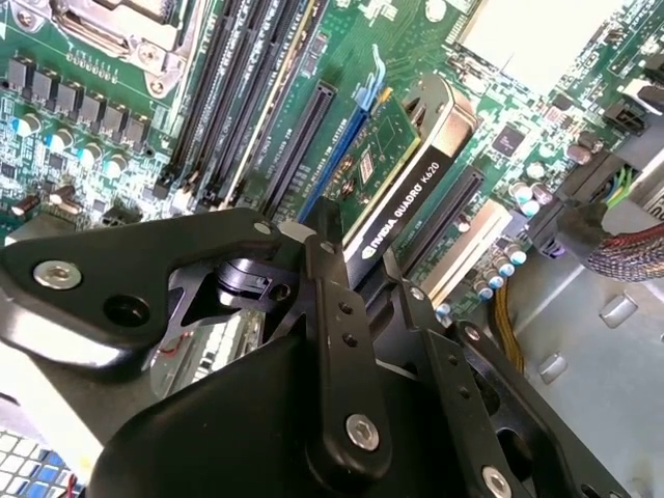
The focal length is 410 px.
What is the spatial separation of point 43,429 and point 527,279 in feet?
0.722

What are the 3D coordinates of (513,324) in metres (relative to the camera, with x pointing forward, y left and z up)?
(0.219, -0.098, -0.041)

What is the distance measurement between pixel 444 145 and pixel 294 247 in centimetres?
5.3

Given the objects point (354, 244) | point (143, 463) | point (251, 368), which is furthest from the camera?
point (354, 244)

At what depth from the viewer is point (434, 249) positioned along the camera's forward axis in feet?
0.724

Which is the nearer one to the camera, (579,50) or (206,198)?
(579,50)

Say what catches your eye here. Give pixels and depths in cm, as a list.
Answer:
- gpu (399, 182): 12.4 cm

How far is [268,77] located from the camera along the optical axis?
179mm

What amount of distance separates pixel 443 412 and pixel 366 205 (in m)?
0.070

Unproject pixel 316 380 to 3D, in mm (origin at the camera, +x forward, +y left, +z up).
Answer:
(70, 2, -23)

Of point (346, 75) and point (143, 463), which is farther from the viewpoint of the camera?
point (346, 75)

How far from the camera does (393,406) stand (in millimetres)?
81

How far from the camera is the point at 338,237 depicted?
0.429 ft

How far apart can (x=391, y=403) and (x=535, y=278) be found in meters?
0.167

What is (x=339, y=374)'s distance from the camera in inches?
2.83

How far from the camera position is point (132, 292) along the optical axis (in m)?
0.070

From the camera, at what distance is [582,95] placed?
0.181 meters

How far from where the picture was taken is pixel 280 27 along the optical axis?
0.554 ft
